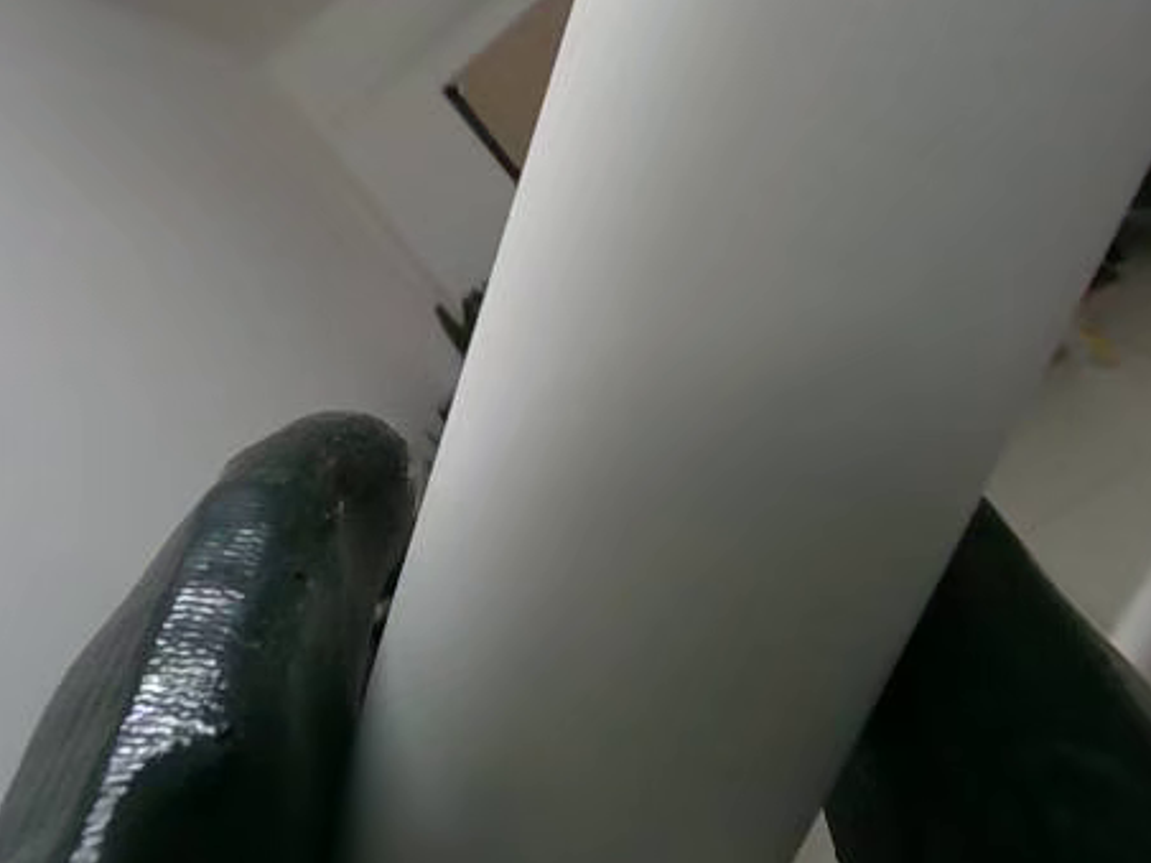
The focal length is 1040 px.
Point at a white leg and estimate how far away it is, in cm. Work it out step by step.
Position in the image: (772, 327)
Edge pixels: (491, 283), (1005, 439)
Size in the image = √((1005 - 491)² + (439 - 283)²) = 537 px
True size ≈ 3.2 cm
Distance from the camera = focal length × true size / size in the image = 1040 × 3.2 / 537 = 6.2 cm
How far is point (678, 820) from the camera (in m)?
0.065
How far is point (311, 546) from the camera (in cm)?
7.2
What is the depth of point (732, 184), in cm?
5.6
